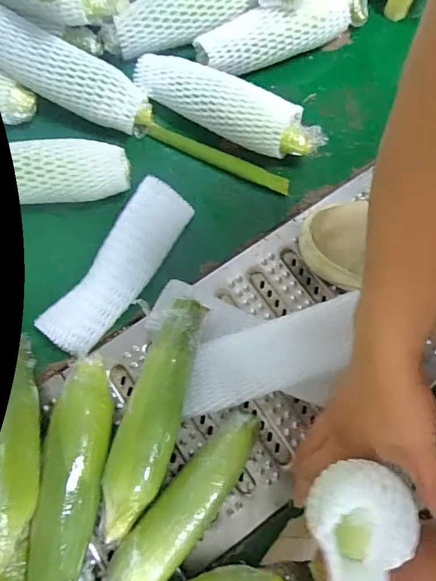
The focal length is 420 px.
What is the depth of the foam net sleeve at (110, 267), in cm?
47.7
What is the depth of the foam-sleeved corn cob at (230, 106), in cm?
52.2
